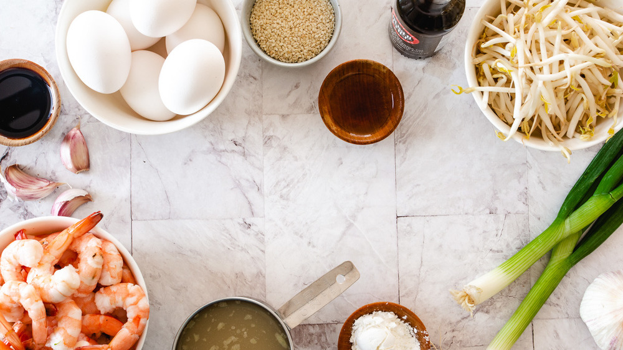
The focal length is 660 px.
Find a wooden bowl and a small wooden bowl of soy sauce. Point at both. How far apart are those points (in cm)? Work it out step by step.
Wooden bowl: pixel (387, 308), depth ≈ 47.6 cm
Small wooden bowl of soy sauce: pixel (361, 101), depth ≈ 48.3 cm
Gap across the image ≈ 15.1 cm
Depth gap = 48.3 - 47.6 = 0.7 cm
Distance = √(gap across the image² + depth gap²) = √(15.1² + 0.7²) = 15.1 cm
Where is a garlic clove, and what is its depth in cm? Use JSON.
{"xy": [75, 151], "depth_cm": 49.1}
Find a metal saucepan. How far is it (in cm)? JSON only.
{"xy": [294, 304], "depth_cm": 45.9}
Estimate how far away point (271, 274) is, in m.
0.500
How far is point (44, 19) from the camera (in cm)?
50.2
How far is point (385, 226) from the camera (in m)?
0.503
